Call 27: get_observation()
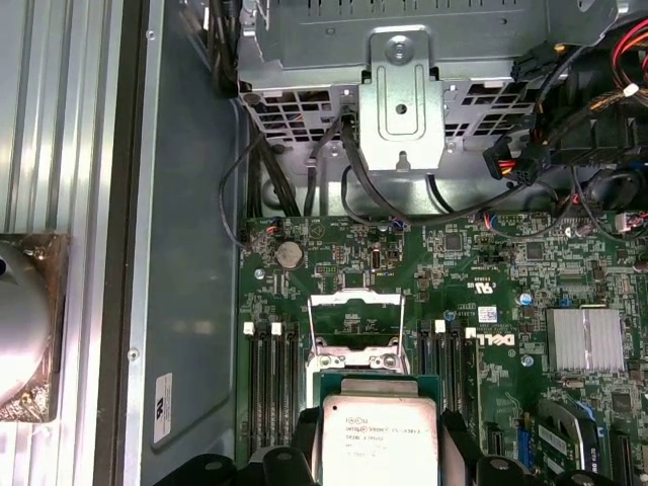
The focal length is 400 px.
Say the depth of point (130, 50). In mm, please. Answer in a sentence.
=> From where the picture was taken, point (130, 50) is about 174 millimetres away.
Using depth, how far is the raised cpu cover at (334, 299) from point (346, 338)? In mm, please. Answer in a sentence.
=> The actual distance between the raised cpu cover at (334, 299) and point (346, 338) is close to 55 millimetres.
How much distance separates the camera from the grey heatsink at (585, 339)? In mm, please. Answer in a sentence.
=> Measured from the camera, the grey heatsink at (585, 339) is 272 millimetres away.
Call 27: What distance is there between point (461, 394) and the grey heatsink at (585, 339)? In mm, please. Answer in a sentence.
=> As the crow flies, point (461, 394) to the grey heatsink at (585, 339) is 93 millimetres.
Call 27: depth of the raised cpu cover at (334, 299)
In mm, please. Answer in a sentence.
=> The picture puts the raised cpu cover at (334, 299) at a depth of 256 millimetres.
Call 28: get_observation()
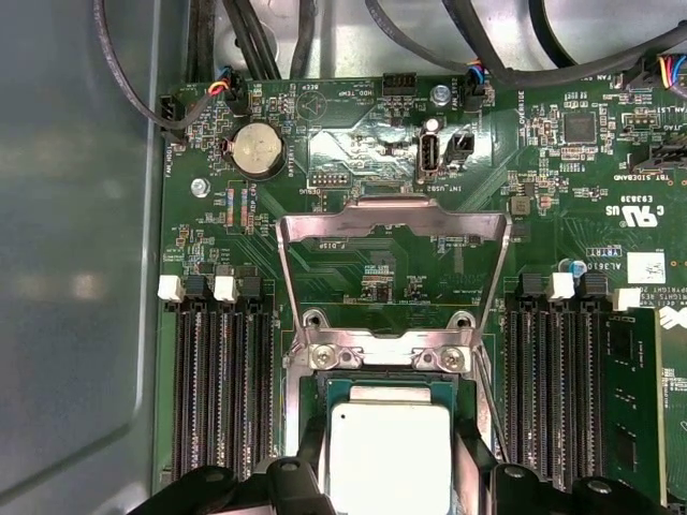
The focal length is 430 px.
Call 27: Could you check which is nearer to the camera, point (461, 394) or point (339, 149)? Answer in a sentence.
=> Of point (461, 394) and point (339, 149), the shallower in depth is point (461, 394).
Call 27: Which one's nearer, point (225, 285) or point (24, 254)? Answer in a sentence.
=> Measured from the camera, the closer of point (225, 285) and point (24, 254) is point (225, 285).
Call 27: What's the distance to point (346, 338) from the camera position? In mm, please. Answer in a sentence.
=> Point (346, 338) has a depth from the camera of 297 millimetres.
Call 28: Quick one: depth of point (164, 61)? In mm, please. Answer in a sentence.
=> The distance between the lens and point (164, 61) is 173 millimetres.
